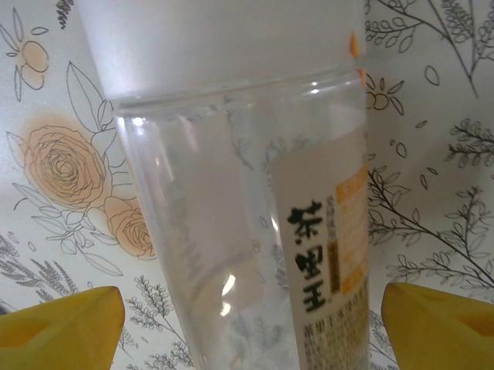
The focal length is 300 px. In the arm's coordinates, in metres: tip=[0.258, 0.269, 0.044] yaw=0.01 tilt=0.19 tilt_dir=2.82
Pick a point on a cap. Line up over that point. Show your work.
Cap: pixel (157, 46)
Going straight down, the gripper lands at: (266, 243)
Error right in the image ≈ -0.036 m
Error up in the image ≈ 0.074 m
Image right, in the arm's axes = (cos(yaw), sin(yaw)) = (cos(0.01), sin(0.01)) = (1.000, 0.010)
Image up, in the arm's axes = (-sin(yaw), cos(yaw)) = (-0.010, 1.000)
Move = error right × image right + error up × image up = -0.036 × (1.000, 0.010) + 0.074 × (-0.010, 1.000) = (-0.037, 0.074) m
New position = tip + move = (0.258, 0.269) + (-0.037, 0.074) = (0.221, 0.343) m
Distance to move = √((-0.037)² + 0.074²) = 0.083 m
Lined up already (within 0.02 m)? 0.083 ≥ 0.02, so no
